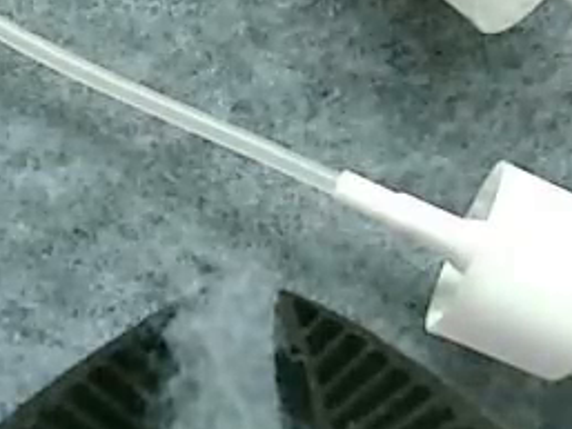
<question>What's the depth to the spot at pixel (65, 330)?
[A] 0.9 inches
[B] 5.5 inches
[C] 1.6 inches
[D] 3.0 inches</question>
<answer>[B]</answer>
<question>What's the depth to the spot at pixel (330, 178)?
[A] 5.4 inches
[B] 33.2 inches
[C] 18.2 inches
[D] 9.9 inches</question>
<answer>[A]</answer>
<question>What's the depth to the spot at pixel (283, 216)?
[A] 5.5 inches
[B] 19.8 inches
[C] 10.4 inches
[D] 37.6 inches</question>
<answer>[A]</answer>
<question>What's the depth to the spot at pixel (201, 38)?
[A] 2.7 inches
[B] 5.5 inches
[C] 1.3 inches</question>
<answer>[B]</answer>
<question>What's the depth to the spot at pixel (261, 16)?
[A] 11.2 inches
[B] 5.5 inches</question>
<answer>[B]</answer>
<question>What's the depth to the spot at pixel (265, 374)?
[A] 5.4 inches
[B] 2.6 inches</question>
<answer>[A]</answer>
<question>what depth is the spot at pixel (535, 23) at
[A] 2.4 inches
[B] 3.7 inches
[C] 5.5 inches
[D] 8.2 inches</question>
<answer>[C]</answer>
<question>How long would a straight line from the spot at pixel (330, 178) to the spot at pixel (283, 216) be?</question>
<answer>0.3 inches</answer>
